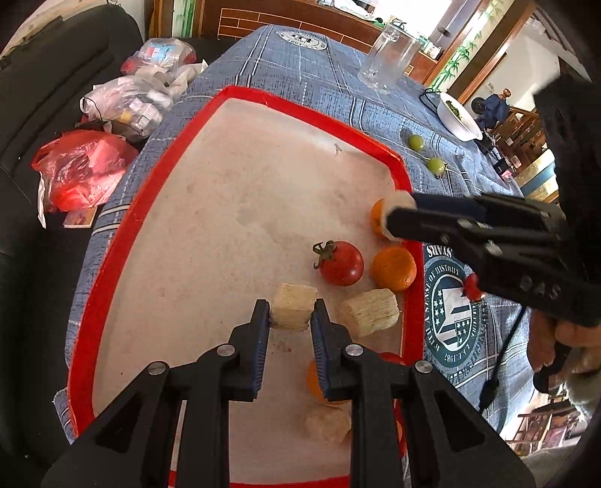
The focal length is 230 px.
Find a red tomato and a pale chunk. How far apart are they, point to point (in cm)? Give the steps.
Red tomato: pixel (340, 263), depth ≈ 14.3 cm
Pale chunk: pixel (292, 310), depth ≈ 10.8 cm
Offset across the image ≈ 3.7 cm
Depth offset = 14.3 − 10.8 = 3.5 cm
Total distance = √(offset across the image² + depth offset²) = √(3.7² + 3.5²) = 5.1 cm
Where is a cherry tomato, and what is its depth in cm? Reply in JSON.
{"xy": [472, 288], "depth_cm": 19.6}
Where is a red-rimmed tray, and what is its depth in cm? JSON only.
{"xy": [124, 241], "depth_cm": 10.9}
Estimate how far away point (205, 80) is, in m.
0.225
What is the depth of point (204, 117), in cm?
16.4
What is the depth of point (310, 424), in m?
0.107
